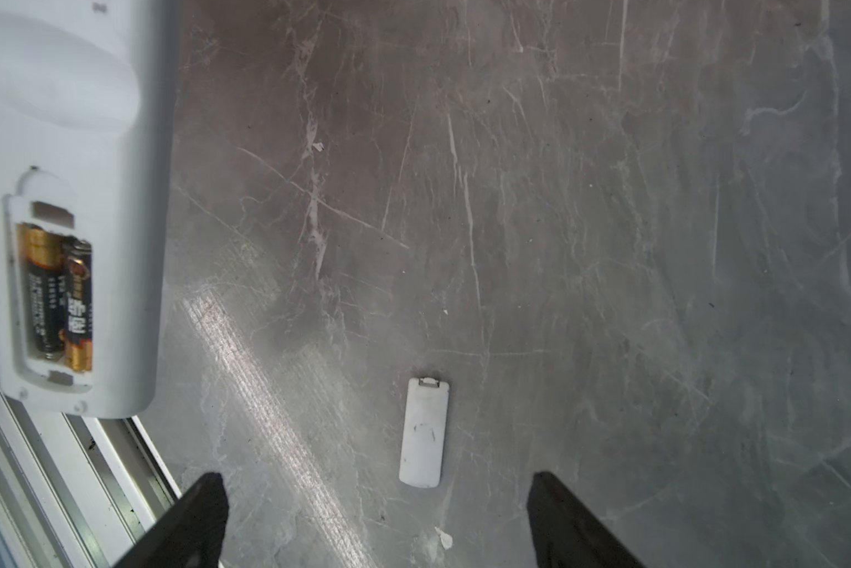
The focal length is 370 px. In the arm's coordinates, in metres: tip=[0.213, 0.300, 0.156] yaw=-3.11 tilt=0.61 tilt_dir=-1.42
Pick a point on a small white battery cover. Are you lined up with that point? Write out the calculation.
Small white battery cover: at (422, 434)
Where the gripper would land if it went straight down: (397, 396)
Offset right in the image ~ 0.015 m
Offset up in the image ~ -0.019 m
Image right, in the arm's axes = (cos(yaw), sin(yaw)) = (cos(-3.11), sin(-3.11)) = (-1.000, -0.032)
Image up, in the arm's axes = (-sin(yaw), cos(yaw)) = (0.032, -1.000)
Move = offset right * image right + offset up * image up = 0.015 * (-1.000, -0.032) + (-0.019) * (0.032, -1.000) = (-0.016, 0.019) m
New position = tip + move = (0.213, 0.300) + (-0.016, 0.019) = (0.197, 0.319) m
Distance to move = sqrt((-0.016)**2 + 0.019**2) = 0.025 m
Lined up (within 0.02 m)? 0.025 >= 0.02, so no
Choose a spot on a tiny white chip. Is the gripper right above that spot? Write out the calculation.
Tiny white chip: at (445, 540)
Where the gripper would land if it went straight down: (397, 396)
Offset right in the image ~ 0.030 m
Offset up in the image ~ -0.078 m
Image right, in the arm's axes = (cos(yaw), sin(yaw)) = (cos(-3.11), sin(-3.11)) = (-1.000, -0.032)
Image up, in the arm's axes = (-sin(yaw), cos(yaw)) = (0.032, -1.000)
Move = offset right * image right + offset up * image up = 0.030 * (-1.000, -0.032) + (-0.078) * (0.032, -1.000) = (-0.032, 0.077) m
New position = tip + move = (0.213, 0.300) + (-0.032, 0.077) = (0.181, 0.377) m
Distance to move = sqrt((-0.032)**2 + 0.077**2) = 0.083 m
Lined up (within 0.02 m)? 0.083 >= 0.02, so no
